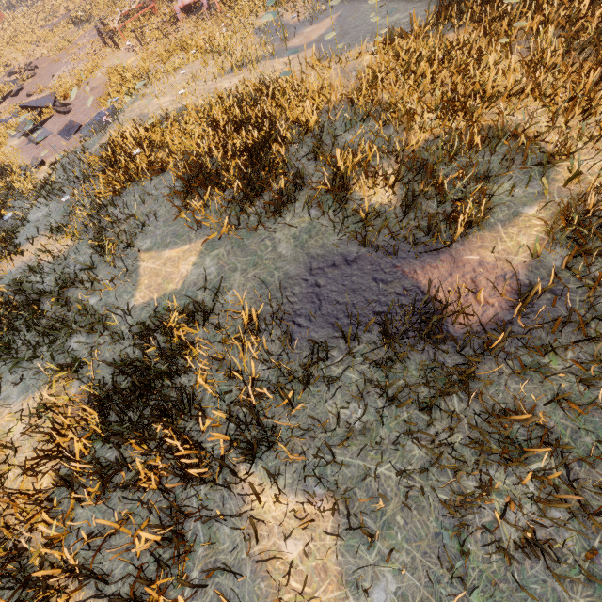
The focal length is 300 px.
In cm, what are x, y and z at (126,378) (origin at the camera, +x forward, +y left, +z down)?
(404, 234, 104)

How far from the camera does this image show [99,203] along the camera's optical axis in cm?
686

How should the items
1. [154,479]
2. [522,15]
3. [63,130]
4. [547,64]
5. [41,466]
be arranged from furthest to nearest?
[63,130] > [522,15] > [547,64] > [41,466] > [154,479]

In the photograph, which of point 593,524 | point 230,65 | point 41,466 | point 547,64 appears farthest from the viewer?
point 230,65

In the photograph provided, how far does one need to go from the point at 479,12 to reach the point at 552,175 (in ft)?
16.9

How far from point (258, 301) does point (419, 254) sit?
242 cm

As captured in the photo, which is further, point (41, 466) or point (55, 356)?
point (55, 356)

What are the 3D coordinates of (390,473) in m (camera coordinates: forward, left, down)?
(2.95, -0.88, 1.69)

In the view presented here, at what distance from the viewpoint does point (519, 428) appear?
2.74 metres

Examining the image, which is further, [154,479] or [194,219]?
[194,219]

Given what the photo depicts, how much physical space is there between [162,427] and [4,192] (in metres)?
13.9

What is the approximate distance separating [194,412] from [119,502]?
4.05ft

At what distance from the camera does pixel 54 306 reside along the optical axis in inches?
221

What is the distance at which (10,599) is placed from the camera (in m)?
3.00

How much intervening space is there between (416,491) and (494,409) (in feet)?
3.68

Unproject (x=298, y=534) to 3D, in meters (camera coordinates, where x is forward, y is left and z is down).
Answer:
(2.89, 0.02, 2.24)

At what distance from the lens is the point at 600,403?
2826 mm

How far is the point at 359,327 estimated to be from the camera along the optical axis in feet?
12.7

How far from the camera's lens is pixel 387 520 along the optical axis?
109 inches

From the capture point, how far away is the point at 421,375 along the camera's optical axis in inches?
133

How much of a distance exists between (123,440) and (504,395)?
165 inches

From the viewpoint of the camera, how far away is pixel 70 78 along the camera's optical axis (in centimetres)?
1677

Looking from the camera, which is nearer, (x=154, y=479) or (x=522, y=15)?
(x=154, y=479)
